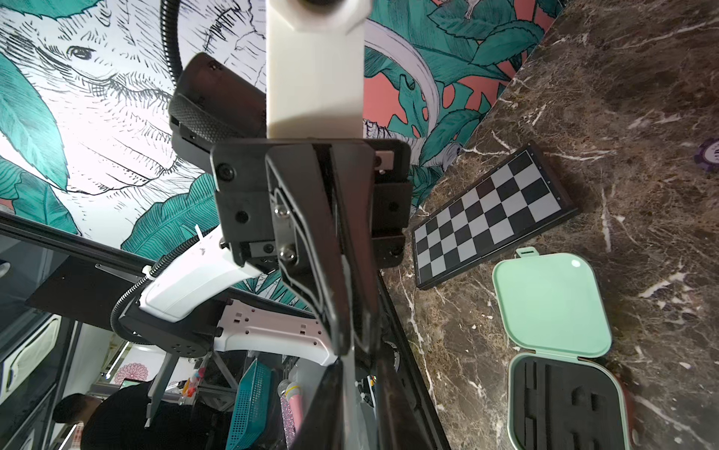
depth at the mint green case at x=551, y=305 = 11.5 inches
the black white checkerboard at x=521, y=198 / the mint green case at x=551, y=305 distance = 6.6 inches
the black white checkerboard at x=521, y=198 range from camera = 15.6 inches
